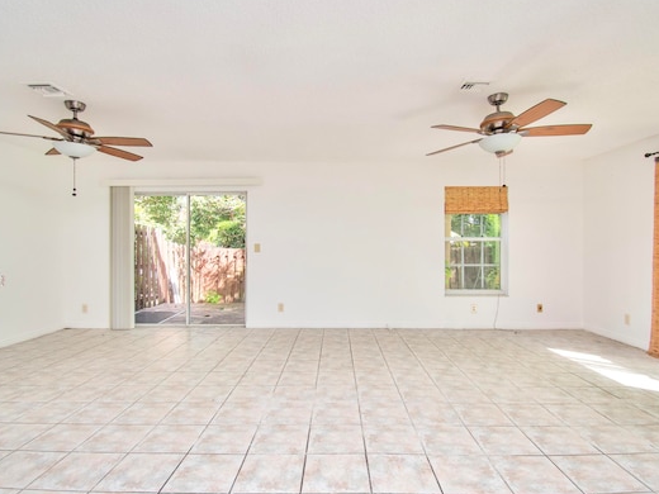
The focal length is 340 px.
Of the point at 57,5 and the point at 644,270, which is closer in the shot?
the point at 57,5

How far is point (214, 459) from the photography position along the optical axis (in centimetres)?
182

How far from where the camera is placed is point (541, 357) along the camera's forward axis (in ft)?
11.5

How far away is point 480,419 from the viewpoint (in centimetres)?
224

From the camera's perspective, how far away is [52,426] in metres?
2.15

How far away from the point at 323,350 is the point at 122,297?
3.00 meters

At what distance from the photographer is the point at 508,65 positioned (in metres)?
2.16

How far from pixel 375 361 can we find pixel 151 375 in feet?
6.80

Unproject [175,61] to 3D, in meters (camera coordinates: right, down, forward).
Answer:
(-0.97, -1.17, 2.11)

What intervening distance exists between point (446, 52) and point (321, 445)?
7.96 feet

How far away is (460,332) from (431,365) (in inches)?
57.3

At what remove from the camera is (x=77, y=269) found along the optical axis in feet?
15.5

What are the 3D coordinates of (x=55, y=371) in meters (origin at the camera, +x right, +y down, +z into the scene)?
(-2.51, 1.14, 3.08)

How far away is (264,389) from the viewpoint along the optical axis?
2707 millimetres

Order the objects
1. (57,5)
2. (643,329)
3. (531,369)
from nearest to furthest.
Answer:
(57,5) → (531,369) → (643,329)

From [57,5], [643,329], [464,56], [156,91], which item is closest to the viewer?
[57,5]

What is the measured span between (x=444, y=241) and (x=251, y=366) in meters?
3.06

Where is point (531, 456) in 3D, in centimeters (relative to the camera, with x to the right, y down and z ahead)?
(110, 114, 186)

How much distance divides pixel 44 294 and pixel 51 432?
3.16m

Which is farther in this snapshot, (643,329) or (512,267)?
(512,267)

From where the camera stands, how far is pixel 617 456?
1.87 meters

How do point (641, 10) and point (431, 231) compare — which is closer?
point (641, 10)
